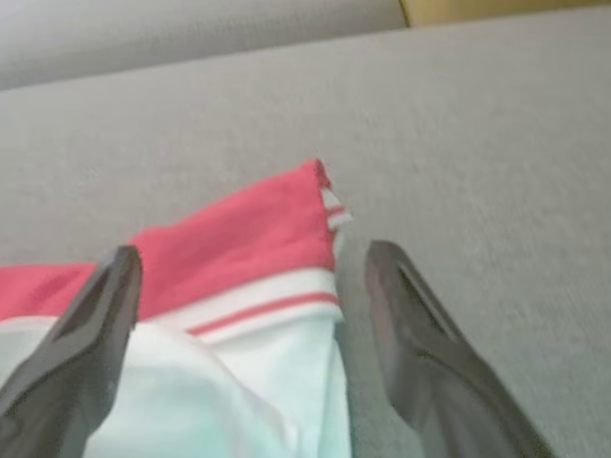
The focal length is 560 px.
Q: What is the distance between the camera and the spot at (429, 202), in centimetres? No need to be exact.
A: 26cm.
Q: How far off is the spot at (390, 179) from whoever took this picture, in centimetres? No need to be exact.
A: That's 28cm.
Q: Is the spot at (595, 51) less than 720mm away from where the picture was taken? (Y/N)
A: Y.
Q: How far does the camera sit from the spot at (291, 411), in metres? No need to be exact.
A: I'd estimate 0.18m.
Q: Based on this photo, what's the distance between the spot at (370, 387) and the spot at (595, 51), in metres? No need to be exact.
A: I'd say 0.28m.
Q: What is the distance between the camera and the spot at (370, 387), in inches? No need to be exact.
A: The spot at (370, 387) sits about 8in away.
